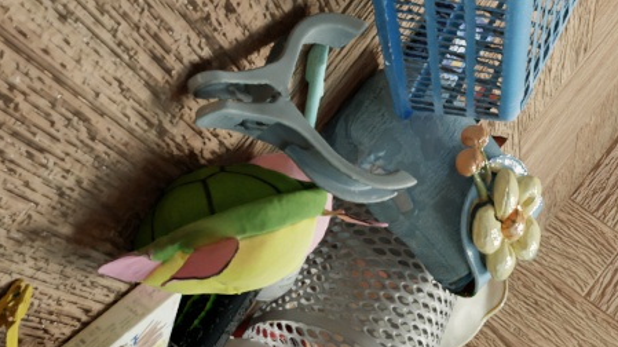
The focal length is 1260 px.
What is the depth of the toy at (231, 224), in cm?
82.4
